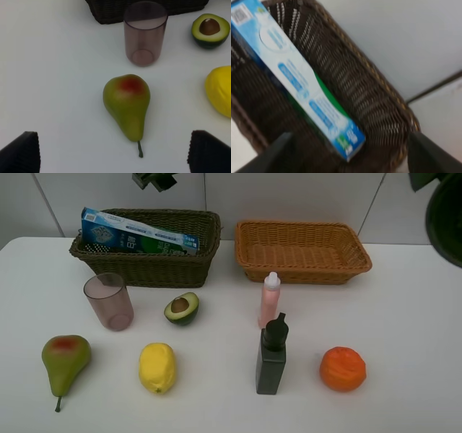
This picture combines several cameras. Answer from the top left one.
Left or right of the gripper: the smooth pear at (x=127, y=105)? Right
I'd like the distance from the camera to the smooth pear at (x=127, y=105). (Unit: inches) 13.1 in
